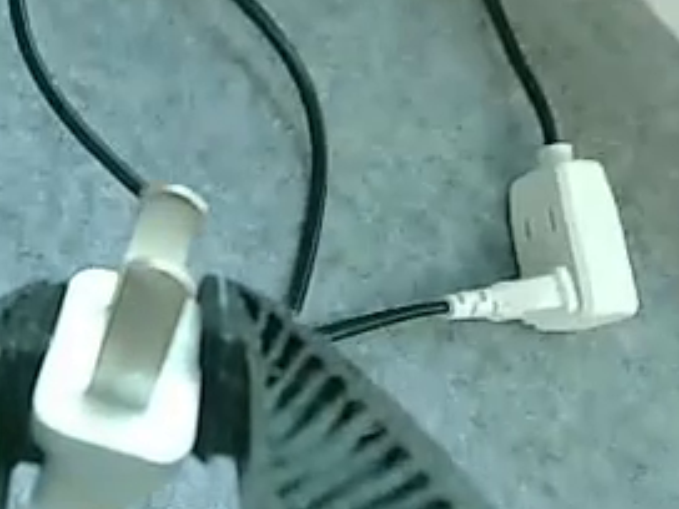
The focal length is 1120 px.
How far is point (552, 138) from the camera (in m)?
0.37
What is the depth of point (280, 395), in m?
0.10
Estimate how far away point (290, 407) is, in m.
0.10
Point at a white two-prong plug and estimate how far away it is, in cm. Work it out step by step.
Pixel: (116, 385)
Opposite edges: (124, 406), (179, 189)
Size in the image = √((179 − 124)² + (406 − 189)²) = 224 px
Physical size ≈ 2.3 cm
Distance from the camera = focal length × physical size ÷ size in the image = 1120 × 2.3 ÷ 224 = 11.5 cm
